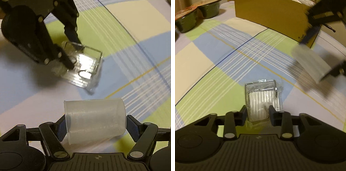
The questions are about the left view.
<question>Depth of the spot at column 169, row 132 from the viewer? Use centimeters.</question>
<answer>The depth is 7.8 cm.</answer>
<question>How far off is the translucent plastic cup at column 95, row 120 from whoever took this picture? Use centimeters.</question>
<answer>About 13.6 cm from the camera.</answer>
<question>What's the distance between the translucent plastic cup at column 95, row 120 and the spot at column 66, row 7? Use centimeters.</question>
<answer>Somewhere around 17.0 cm.</answer>
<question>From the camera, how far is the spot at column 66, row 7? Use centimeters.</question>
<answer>It's 17.7 cm away.</answer>
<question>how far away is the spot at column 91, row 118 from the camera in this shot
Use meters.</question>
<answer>About 0.136 m.</answer>
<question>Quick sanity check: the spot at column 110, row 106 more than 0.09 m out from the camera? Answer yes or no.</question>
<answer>yes</answer>
